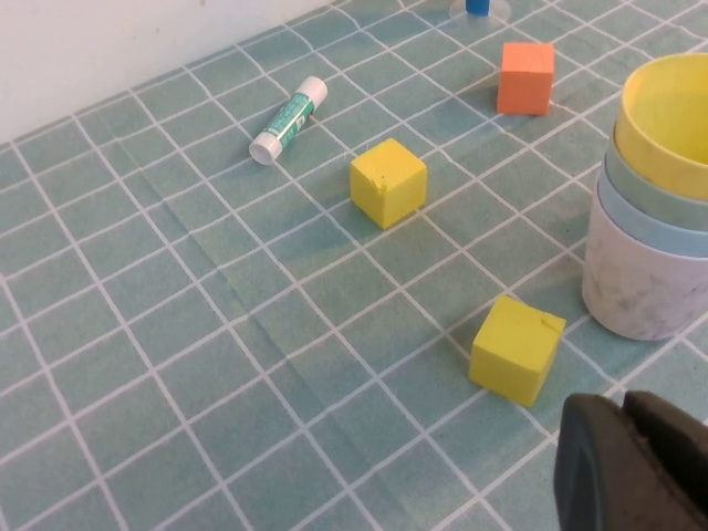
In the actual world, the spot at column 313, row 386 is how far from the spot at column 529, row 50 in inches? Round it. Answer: 11 inches
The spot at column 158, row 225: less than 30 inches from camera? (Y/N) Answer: Y
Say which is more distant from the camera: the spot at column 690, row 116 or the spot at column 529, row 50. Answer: the spot at column 529, row 50
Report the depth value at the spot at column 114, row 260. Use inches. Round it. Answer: 17 inches
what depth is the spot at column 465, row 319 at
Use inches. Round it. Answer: 15 inches
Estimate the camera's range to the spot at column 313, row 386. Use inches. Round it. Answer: 14 inches
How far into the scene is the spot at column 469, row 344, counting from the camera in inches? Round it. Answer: 15 inches
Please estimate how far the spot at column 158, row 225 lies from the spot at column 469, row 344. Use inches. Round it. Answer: 9 inches
